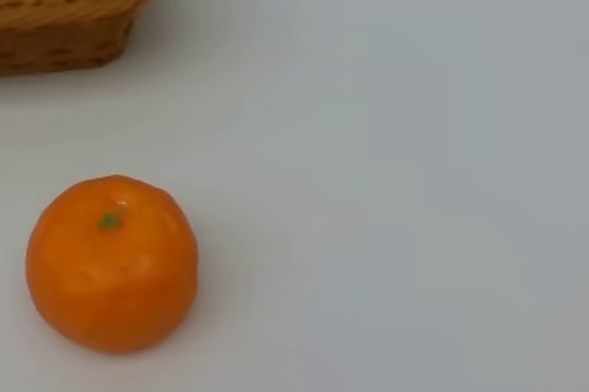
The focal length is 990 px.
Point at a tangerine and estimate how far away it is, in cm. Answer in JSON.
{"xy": [112, 262], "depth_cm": 38.8}
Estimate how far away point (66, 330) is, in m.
0.40
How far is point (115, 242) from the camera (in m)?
0.39
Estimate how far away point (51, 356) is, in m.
0.42
